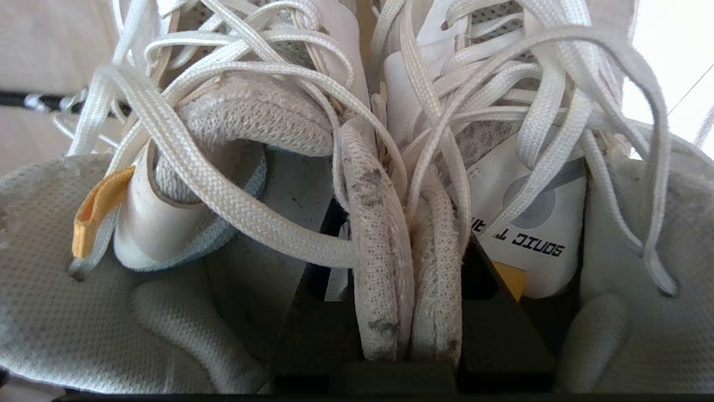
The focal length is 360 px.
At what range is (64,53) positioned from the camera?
477 millimetres

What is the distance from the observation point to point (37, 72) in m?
0.513

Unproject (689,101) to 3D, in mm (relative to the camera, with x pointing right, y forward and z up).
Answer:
(307, 332, 94)

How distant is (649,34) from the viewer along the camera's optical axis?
0.999ft

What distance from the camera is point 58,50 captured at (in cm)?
47.7

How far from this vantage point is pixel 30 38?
18.66 inches

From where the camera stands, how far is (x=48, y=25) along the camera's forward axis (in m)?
0.453

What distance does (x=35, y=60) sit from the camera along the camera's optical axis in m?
0.501

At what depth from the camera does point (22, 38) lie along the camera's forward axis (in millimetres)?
479

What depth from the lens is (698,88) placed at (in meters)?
0.323
